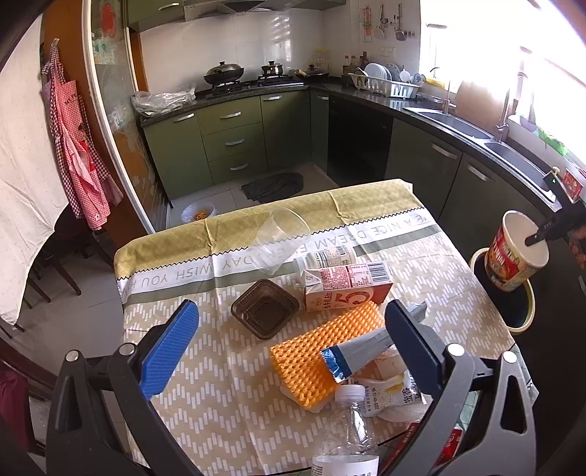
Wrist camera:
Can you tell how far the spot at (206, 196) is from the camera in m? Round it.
1.8
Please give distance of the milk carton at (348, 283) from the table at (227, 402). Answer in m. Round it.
0.2
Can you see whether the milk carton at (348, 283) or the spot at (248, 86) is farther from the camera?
spot at (248, 86)
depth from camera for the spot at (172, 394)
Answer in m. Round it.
0.2
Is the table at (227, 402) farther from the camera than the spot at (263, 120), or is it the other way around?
spot at (263, 120)
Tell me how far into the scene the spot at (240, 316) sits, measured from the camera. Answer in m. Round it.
0.3
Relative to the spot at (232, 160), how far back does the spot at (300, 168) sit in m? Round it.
0.3
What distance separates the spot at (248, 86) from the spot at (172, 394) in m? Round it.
1.9
